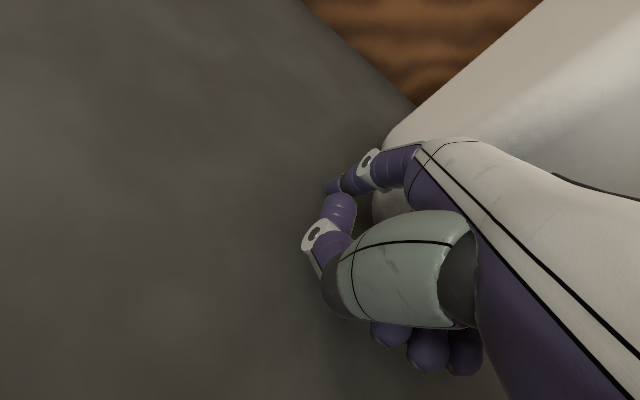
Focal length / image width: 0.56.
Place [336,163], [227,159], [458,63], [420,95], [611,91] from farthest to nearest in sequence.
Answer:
[420,95] > [458,63] > [336,163] > [227,159] > [611,91]

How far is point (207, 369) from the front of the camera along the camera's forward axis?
0.408 ft

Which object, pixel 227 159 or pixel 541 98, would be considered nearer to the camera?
pixel 541 98

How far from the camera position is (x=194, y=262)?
141 mm

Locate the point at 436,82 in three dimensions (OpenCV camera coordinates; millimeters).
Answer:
(109, -110, 343)

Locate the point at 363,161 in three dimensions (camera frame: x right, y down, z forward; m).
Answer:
(0.021, -0.018, 0.173)

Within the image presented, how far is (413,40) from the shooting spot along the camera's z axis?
1.059ft

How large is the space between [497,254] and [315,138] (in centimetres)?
17.4

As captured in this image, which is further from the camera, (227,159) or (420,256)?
(227,159)

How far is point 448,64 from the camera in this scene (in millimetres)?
330

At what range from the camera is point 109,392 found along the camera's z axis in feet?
0.345

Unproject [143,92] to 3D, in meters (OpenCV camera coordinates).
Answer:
(-0.081, -0.049, 0.167)

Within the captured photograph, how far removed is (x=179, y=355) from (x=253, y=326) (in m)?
0.030

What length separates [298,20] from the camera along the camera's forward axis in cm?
30.0

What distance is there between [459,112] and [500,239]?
0.136 metres

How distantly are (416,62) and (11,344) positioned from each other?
335 millimetres

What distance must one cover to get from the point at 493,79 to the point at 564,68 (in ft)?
0.133

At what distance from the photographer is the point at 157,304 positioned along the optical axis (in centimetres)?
12.5

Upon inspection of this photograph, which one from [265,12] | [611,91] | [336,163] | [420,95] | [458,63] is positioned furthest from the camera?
[420,95]

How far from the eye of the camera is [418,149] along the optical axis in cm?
12.9

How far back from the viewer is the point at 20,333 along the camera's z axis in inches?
3.94

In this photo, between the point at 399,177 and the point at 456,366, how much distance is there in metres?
0.070

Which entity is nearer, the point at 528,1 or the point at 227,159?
the point at 227,159
